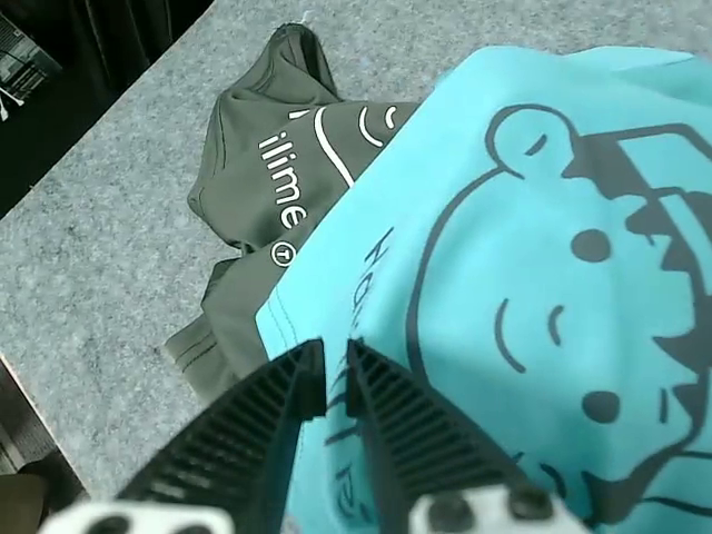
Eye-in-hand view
Looking through the camera, the spot at (145,197) is about 316 millimeters away.
Depth-wise, of the dark olive shirt @ (263,190) and the teal shirt @ (534,256), the nearer is the teal shirt.
From the lens, the spot at (543,465) is about 141 millimeters away.
Measured in 3D, the distance from the dark olive shirt @ (263,190) to the teal shirt @ (534,256) is 165 millimeters.
The spot at (85,148) lies at a distance from the spot at (694,210) of about 343 millimeters.
The front-to-back separation from the spot at (694,210) back to the spot at (85,148) is 187 millimeters.
Along the camera's viewing axis, the spot at (92,92) is 698 millimeters out.
